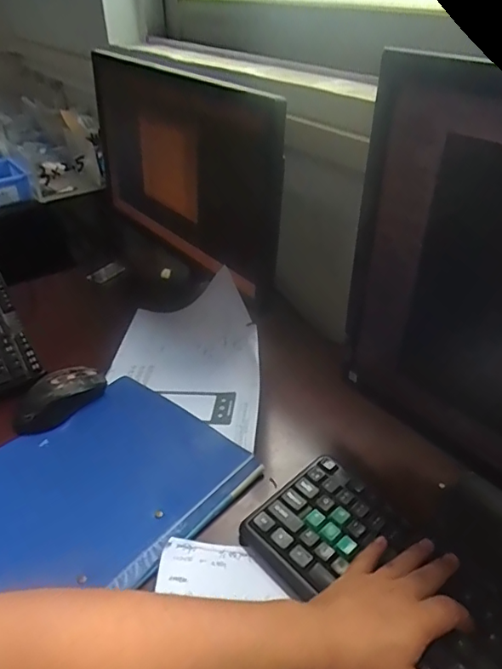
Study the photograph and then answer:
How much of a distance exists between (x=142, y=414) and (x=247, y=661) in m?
0.34

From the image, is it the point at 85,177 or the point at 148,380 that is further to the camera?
the point at 85,177

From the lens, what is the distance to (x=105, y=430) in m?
0.61

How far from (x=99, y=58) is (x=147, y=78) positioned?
0.10m

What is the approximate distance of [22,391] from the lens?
630 millimetres

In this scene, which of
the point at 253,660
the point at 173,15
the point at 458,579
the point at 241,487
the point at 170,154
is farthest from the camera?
the point at 173,15

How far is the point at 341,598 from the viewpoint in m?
0.38

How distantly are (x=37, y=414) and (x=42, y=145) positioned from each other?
730mm

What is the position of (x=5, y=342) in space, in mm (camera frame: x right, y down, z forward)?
(-328, 11, 687)

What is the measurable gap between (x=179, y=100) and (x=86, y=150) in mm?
361

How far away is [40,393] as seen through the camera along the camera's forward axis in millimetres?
603

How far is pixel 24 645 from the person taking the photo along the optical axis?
27.3 centimetres

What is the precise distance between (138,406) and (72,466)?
100 millimetres

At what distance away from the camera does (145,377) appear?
0.67 metres

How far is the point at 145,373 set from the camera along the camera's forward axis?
67.6cm

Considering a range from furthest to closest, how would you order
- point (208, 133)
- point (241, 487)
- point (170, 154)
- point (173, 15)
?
point (173, 15) > point (170, 154) > point (208, 133) > point (241, 487)

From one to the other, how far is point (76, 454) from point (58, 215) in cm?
64.3

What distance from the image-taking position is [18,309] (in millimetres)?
950

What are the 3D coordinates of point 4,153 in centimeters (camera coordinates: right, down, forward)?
(-47.2, -34.6, 98.6)

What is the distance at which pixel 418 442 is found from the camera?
22.13 inches

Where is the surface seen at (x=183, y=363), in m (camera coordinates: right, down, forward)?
(-0.090, 0.039, 0.687)

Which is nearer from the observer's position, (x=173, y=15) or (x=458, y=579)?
(x=458, y=579)

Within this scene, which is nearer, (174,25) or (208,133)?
(208,133)
